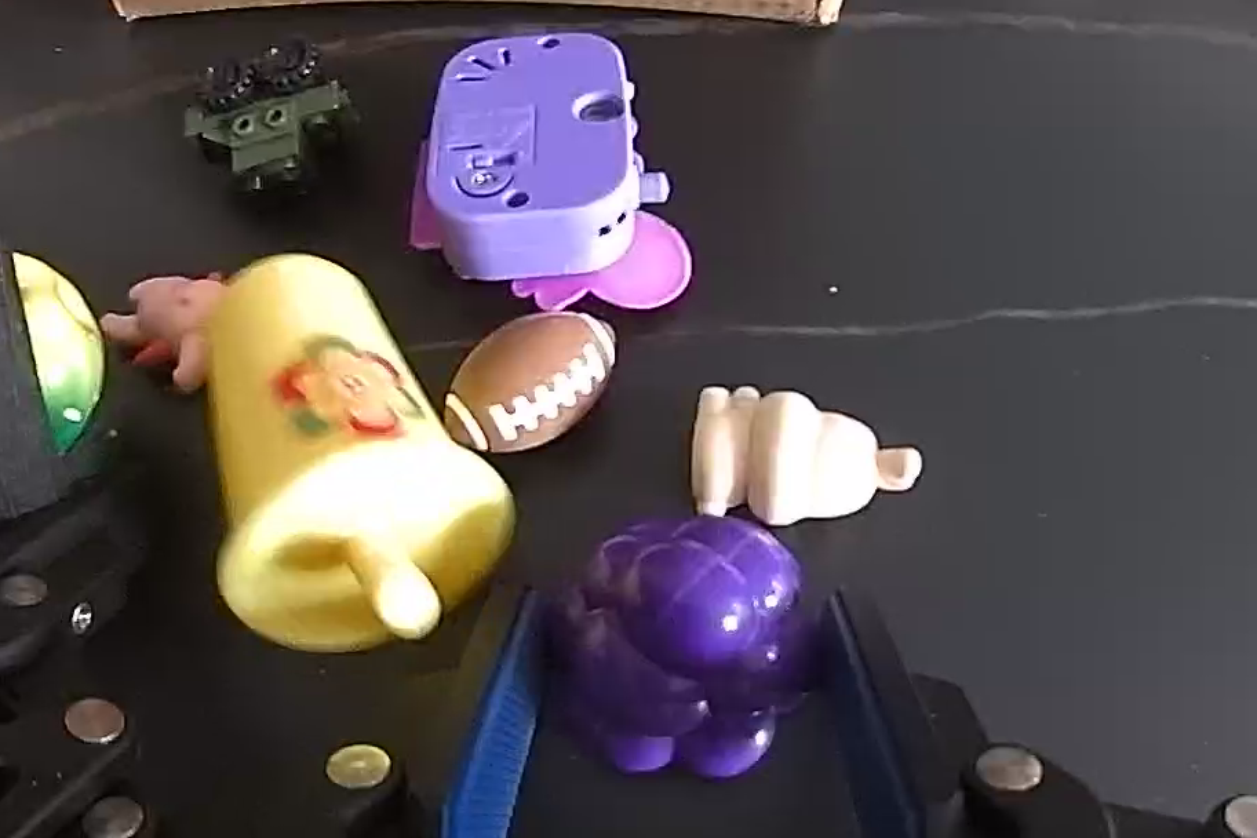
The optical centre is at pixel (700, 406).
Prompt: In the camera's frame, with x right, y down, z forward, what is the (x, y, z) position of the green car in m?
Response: -0.089, -0.055, 0.164

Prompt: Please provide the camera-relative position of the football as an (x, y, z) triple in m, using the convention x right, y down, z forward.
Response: -0.022, 0.001, 0.135

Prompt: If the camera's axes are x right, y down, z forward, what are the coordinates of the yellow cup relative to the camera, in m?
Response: -0.043, 0.009, 0.104

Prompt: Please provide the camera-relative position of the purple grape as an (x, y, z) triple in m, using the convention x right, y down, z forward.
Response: 0.001, 0.035, 0.102

